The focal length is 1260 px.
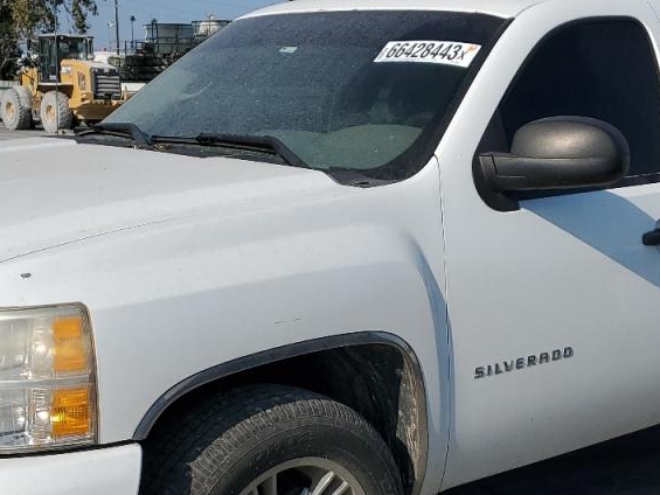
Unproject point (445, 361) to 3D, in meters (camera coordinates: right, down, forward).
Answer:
(0.33, 0.32, 3.54)

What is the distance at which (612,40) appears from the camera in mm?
4363

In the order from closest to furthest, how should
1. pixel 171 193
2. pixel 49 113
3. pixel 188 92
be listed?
pixel 171 193 → pixel 188 92 → pixel 49 113

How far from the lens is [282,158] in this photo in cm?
380

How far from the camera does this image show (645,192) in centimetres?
420

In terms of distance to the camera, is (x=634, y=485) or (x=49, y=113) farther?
(x=49, y=113)

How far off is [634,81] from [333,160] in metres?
1.26

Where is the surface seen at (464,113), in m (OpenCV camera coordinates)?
(0.40, -0.39, 3.76)

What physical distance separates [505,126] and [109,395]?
1.63 m

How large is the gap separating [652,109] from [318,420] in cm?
191

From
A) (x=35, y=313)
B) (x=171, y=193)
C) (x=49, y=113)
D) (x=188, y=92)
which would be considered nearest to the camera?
(x=35, y=313)

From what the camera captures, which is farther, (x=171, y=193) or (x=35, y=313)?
(x=171, y=193)

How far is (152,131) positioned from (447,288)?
136 centimetres

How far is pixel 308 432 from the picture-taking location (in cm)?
315

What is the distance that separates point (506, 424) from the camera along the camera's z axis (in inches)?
149

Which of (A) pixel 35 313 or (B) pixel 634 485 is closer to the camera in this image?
(A) pixel 35 313

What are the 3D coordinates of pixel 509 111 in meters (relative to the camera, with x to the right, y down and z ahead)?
(0.55, -0.41, 3.90)

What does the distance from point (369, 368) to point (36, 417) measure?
1.08 metres

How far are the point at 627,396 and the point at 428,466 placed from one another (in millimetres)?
934

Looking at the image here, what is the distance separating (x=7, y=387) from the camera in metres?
2.75

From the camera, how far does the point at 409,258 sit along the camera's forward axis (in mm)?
3437

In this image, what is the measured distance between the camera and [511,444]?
3841 mm

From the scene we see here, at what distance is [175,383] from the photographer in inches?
116
